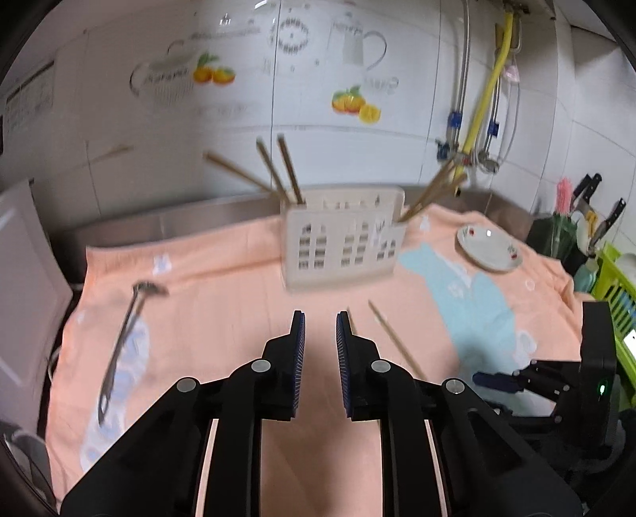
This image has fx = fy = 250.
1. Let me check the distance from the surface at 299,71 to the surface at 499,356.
539 mm.
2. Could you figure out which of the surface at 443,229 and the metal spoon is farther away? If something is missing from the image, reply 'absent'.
The surface at 443,229.
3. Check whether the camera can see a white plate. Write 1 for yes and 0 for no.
1
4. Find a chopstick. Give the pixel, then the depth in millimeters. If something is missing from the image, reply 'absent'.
393,337, 312 mm
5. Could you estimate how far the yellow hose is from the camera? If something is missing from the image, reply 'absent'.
347 mm.
